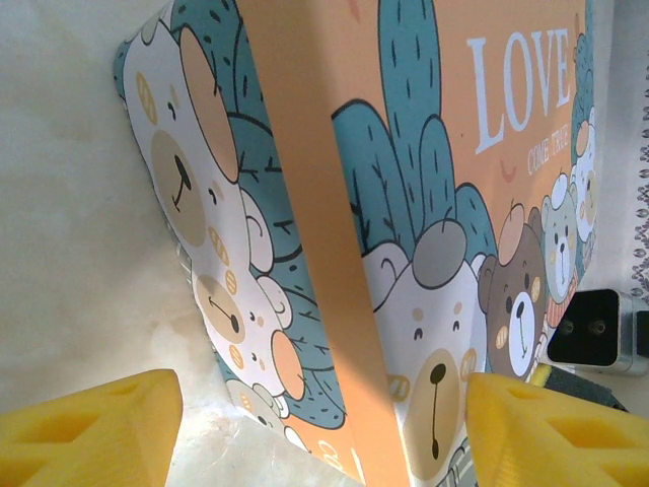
**Question:** What distance is the point at (x=534, y=194) from the camera at? No need to be exact.
**Answer:** 0.12 m

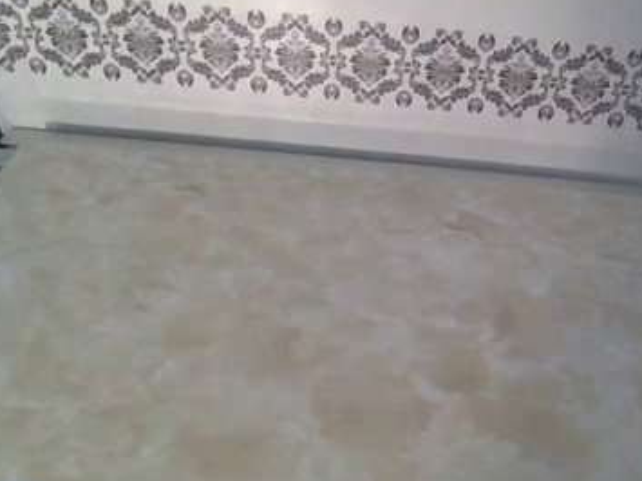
**Question:** What distance is the point at (x=494, y=250) from the camera at? No need to be exact.
**Answer:** 0.52 m

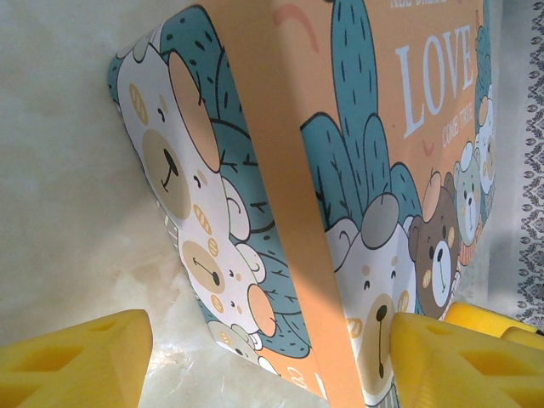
**Question:** What distance is the point at (x=470, y=280) from the camera at? No need to be exact.
**Answer:** 0.48 m

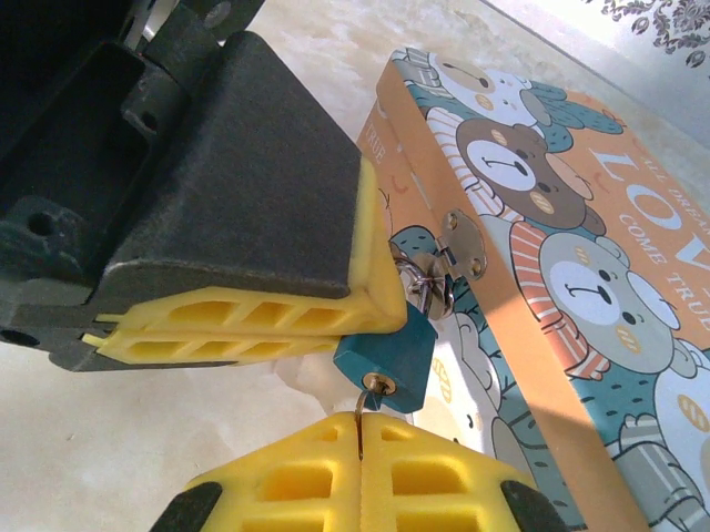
**Question:** What distance is the point at (x=292, y=448) from the camera at? No need to be exact.
**Answer:** 0.07 m

